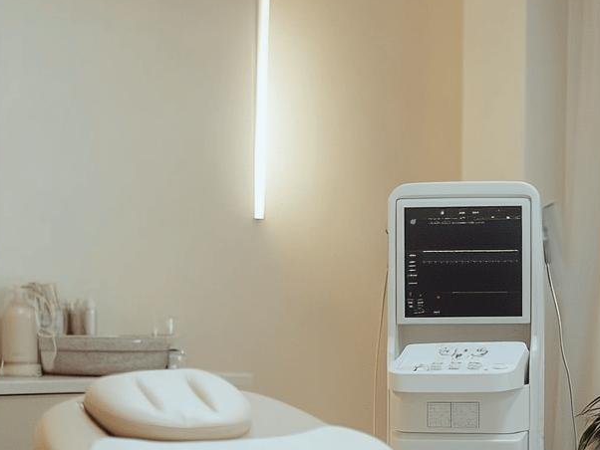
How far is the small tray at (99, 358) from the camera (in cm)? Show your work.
Opposite edges: (38, 351), (177, 351)
Real span ≈ 41.7 cm
Span in the image = 177 - 38 = 139 px
Focal length ≈ 1230 px
Distance = focal length · real span / span in the image = 1230 · 41.7 / 139 = 369.0 cm
